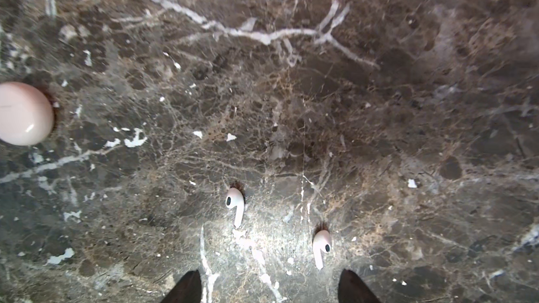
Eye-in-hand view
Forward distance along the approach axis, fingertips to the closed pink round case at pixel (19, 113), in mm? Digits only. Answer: 115
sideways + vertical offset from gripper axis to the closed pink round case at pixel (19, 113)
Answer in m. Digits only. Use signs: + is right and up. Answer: -0.201, 0.038
